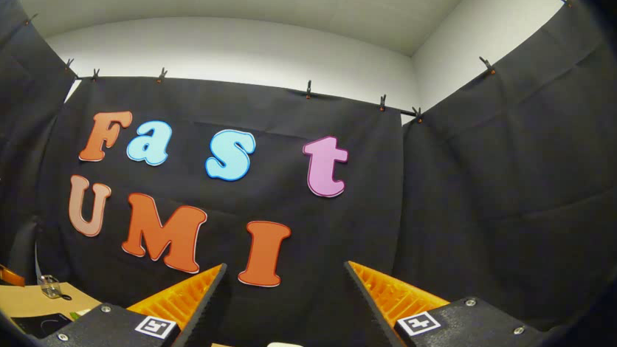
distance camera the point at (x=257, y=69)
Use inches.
about 63.1in

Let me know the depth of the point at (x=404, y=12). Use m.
about 1.309m

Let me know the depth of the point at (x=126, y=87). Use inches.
about 36.7in

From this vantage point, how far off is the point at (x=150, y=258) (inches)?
about 26.9in

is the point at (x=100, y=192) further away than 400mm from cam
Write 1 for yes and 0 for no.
1

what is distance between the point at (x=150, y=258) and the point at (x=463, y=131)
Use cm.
about 113.0cm

